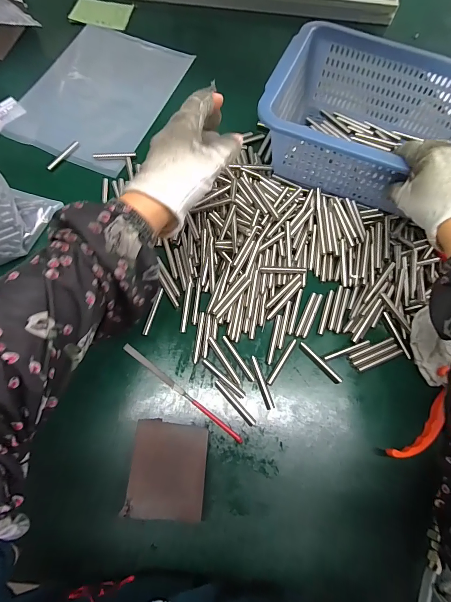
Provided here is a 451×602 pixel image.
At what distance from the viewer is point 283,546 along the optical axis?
291 millimetres

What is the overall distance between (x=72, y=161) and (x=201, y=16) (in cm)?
41.8

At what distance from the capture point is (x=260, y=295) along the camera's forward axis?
14.55 inches

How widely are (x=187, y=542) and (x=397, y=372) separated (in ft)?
0.901

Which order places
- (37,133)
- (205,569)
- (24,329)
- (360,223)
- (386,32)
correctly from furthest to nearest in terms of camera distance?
(386,32)
(37,133)
(360,223)
(205,569)
(24,329)

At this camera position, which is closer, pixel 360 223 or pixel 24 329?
pixel 24 329

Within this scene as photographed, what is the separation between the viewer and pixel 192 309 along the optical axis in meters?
0.362

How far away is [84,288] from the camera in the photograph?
0.222 metres

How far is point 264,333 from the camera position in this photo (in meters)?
0.360

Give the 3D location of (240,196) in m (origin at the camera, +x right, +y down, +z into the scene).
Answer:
(0.019, -0.132, 0.395)

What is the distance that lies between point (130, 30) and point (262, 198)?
435mm

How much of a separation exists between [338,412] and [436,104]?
1.466 feet

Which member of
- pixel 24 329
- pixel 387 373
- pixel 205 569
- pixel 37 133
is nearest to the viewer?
pixel 24 329

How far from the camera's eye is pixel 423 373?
1.126ft

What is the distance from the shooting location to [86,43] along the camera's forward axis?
20.76 inches

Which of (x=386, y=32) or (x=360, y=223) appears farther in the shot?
(x=386, y=32)

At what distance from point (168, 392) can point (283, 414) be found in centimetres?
12.4

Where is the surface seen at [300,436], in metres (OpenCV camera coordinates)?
(0.077, 0.141, 0.325)

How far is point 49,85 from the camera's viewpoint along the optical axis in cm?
48.7

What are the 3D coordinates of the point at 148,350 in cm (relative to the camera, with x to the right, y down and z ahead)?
(-8.6, 5.6, 34.9)

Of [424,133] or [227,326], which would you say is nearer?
[227,326]

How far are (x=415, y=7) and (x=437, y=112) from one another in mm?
341

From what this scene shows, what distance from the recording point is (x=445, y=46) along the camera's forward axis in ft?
1.835
